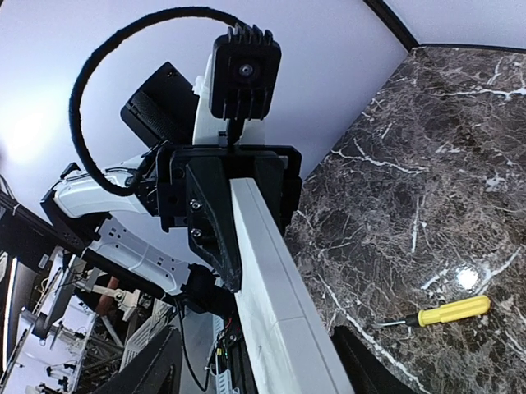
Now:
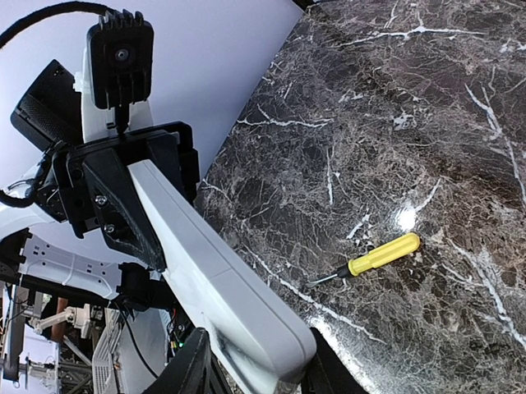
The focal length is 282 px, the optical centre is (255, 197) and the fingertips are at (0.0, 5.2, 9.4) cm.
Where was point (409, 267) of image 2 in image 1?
[474, 328]
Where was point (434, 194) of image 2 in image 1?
[512, 262]
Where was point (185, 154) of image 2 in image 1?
[289, 181]
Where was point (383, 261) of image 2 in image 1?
[451, 317]
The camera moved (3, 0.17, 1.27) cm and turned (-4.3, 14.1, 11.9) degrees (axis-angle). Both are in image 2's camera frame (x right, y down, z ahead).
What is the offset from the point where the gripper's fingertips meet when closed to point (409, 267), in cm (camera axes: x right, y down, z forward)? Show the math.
Match in image 1: (474, 328)
Lens distortion: too large to triangulate
Estimated depth ≈ 25.1 cm
Right of the camera ≈ 15.7 cm
Down from the camera ≈ 7.0 cm
Offset = (right, down, depth) - fingertips = (15.7, 7.0, 25.1) - (0.0, 5.2, 9.4) = (15.7, 1.8, 15.7) cm
Is that point where the fingertips would close? no
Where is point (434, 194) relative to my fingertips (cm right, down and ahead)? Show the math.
Match in image 1: (512, 262)
Lens distortion: too large to triangulate
Estimated depth ≈ 25.3 cm
Right of the camera ≈ 18.6 cm
Down from the camera ≈ -0.3 cm
Offset = (right, down, depth) - fingertips = (18.6, -0.3, 25.3) - (0.0, 5.2, 9.4) = (18.6, -5.5, 15.9) cm
Is that point where the fingertips would close? no
